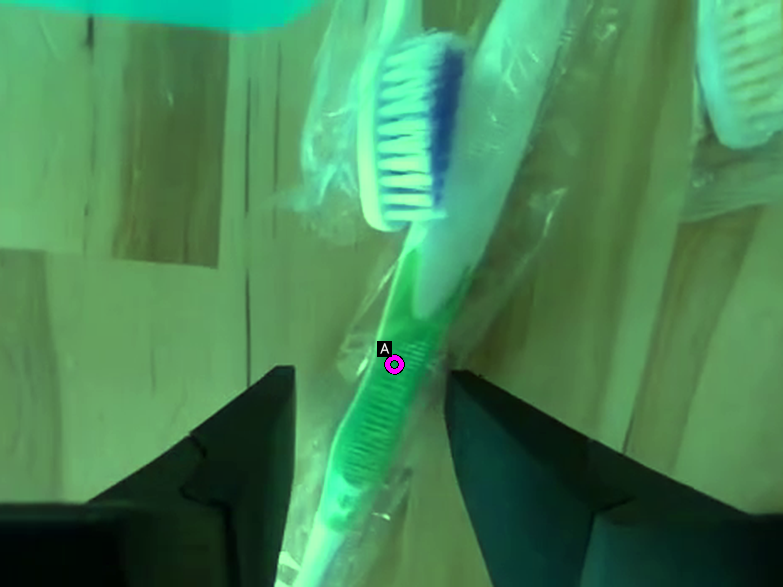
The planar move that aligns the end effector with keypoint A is 0.4 centimeters right and 0.9 centimeters up.
